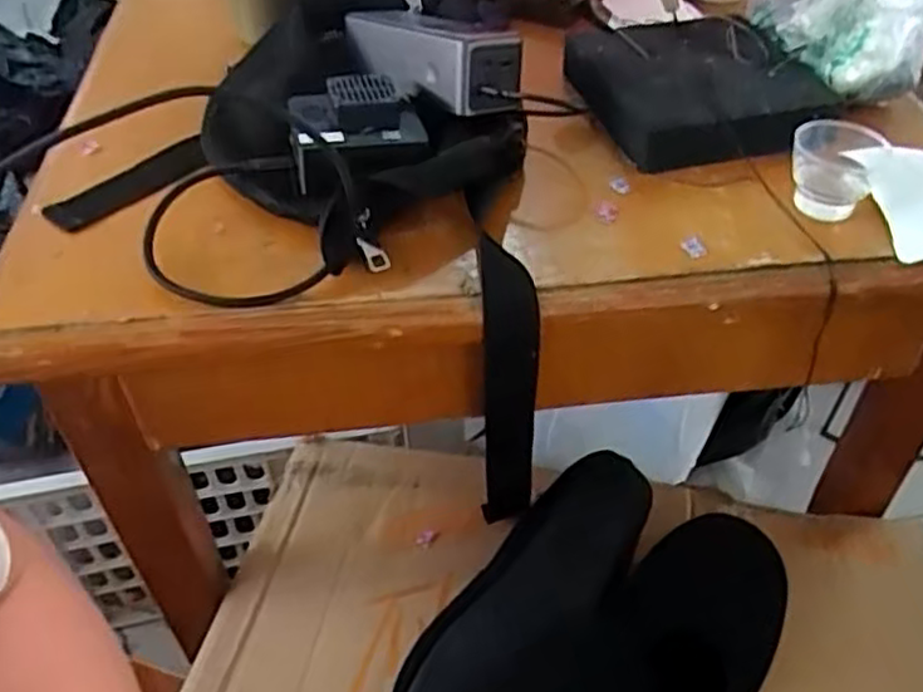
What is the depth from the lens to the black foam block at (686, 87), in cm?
57.5
